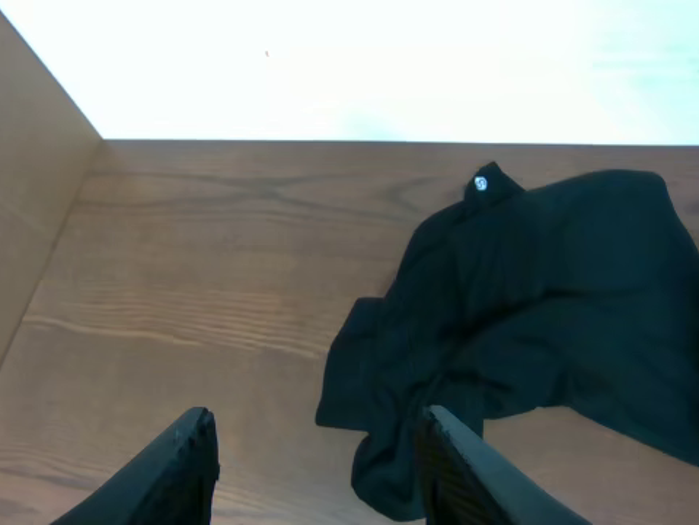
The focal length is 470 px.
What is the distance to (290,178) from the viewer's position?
2.418 feet

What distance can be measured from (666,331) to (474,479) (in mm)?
610

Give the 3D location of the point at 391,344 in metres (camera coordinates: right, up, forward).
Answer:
(0.048, -0.097, 0.565)

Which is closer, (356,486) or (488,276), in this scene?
(356,486)

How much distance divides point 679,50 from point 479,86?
8.60 inches

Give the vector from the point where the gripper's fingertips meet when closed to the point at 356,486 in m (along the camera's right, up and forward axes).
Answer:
(0.014, -0.212, 0.425)

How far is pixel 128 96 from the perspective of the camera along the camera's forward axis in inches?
28.44

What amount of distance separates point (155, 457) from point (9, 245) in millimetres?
732

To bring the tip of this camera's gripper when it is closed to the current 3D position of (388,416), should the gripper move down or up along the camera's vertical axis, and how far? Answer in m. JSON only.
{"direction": "down", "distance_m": 0.139}

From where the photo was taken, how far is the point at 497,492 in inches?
2.54

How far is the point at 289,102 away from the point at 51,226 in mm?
423

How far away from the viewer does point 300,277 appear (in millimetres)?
655

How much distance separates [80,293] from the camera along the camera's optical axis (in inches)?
26.65

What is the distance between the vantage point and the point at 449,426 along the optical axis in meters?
0.09

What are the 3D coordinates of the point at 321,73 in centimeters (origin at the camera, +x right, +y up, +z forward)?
(-4.0, 25.9, 64.6)

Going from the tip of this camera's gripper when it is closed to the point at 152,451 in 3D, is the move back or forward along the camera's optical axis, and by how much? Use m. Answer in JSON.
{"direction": "back", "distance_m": 0.025}

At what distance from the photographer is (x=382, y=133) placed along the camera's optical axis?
73.6cm

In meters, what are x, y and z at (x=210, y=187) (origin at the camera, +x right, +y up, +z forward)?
(-0.224, 0.121, 0.746)

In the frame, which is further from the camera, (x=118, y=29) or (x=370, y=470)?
(x=118, y=29)

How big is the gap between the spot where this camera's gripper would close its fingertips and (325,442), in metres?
0.49

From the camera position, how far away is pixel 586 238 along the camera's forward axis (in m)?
0.61

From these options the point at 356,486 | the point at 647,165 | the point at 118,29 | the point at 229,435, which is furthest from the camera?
the point at 647,165

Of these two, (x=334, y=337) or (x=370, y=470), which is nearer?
(x=370, y=470)

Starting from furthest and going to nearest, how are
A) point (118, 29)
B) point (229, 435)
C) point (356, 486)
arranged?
1. point (118, 29)
2. point (229, 435)
3. point (356, 486)

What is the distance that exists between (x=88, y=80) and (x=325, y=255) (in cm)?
46.0

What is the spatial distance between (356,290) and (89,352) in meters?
0.38

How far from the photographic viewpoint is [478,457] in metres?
0.07
